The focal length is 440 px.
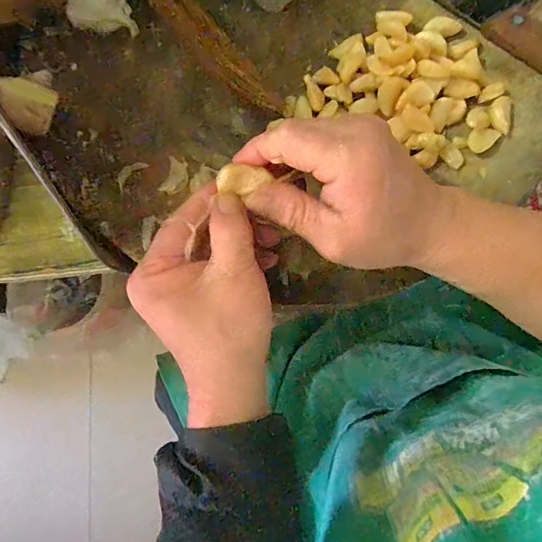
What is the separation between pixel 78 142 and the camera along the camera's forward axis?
1.163ft

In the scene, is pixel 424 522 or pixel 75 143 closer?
pixel 424 522

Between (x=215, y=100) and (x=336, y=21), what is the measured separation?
0.430ft

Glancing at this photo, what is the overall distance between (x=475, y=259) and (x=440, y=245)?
0.99 inches

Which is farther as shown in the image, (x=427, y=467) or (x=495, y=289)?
(x=427, y=467)

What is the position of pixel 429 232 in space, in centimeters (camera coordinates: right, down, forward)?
(9.7, -2.4, 26.1)

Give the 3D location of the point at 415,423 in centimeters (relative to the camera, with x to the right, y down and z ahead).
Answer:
(13.5, 14.0, 40.7)

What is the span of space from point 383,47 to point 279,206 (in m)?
0.192

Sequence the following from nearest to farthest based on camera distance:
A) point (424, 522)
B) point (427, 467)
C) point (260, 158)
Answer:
point (260, 158)
point (424, 522)
point (427, 467)

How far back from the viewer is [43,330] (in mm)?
972

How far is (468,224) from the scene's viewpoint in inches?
10.33

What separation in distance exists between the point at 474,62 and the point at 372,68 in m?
0.082

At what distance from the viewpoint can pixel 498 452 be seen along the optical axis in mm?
313

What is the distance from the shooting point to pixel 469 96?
0.335 m

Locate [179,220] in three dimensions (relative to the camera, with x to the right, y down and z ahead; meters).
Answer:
(-0.053, -0.031, 0.260)

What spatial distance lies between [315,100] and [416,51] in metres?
0.084

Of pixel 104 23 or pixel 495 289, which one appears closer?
pixel 495 289

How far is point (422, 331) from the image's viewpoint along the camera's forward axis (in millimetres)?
571

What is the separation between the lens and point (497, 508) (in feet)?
0.866

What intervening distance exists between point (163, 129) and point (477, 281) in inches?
10.46

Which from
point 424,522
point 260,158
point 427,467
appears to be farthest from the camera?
point 427,467

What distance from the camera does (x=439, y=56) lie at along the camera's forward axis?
1.073 feet

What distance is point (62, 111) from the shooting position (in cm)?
35.9
